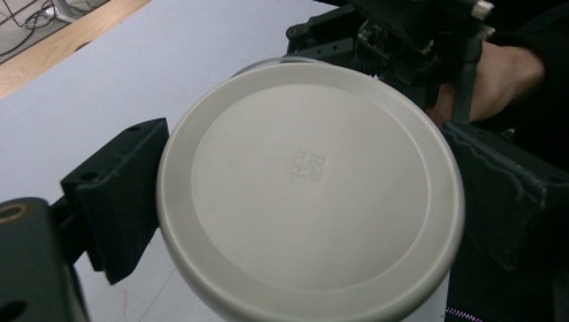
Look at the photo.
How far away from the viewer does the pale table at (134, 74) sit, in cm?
37.3cm.
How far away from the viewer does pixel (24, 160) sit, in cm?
29.2cm.
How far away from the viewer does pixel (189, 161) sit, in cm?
7.7cm.
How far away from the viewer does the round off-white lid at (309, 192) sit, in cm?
7.4cm.
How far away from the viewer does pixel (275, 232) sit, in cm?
6.9cm.
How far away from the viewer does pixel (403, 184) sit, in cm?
7.5cm.
